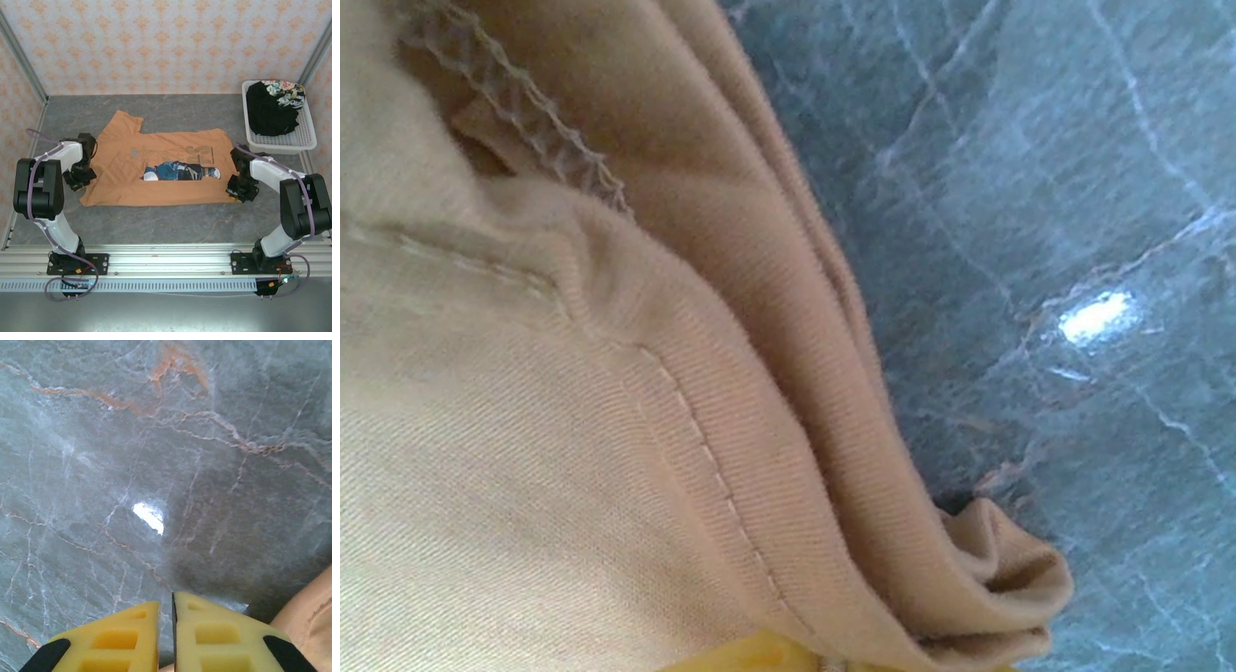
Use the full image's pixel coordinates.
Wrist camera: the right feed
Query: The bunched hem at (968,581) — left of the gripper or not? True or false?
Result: False.
